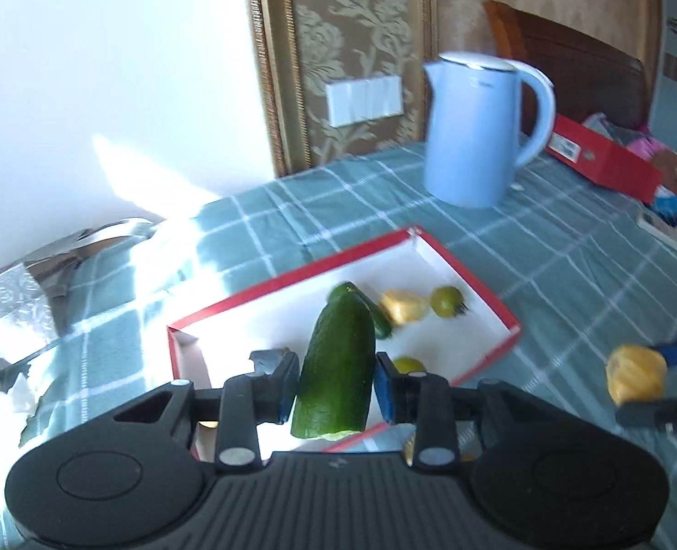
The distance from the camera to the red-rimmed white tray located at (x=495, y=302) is 12.5 in.
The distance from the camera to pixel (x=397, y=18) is 21.4 in.
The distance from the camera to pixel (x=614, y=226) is 17.8 in.
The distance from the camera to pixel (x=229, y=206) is 21.2 in.
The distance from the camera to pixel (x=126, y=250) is 18.6 in.
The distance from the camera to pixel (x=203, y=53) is 19.2 in.
